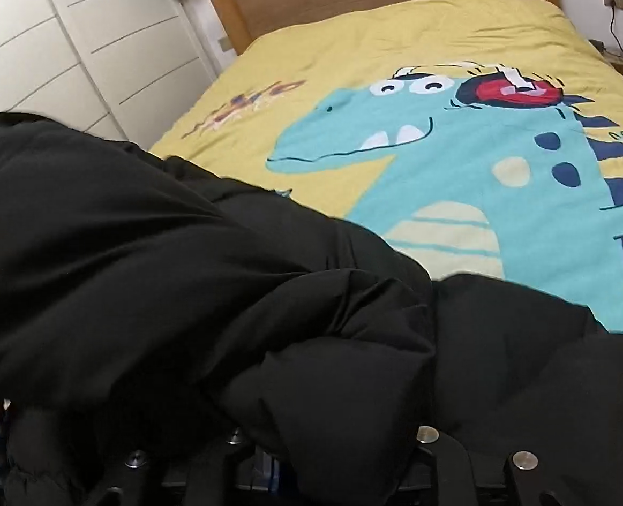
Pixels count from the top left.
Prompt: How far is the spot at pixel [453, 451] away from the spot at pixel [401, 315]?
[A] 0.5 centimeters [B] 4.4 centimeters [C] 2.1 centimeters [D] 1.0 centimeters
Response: B

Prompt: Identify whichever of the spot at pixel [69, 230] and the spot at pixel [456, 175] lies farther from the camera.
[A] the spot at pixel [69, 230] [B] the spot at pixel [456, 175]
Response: B

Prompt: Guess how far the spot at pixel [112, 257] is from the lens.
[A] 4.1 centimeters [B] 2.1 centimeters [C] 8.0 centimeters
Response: C

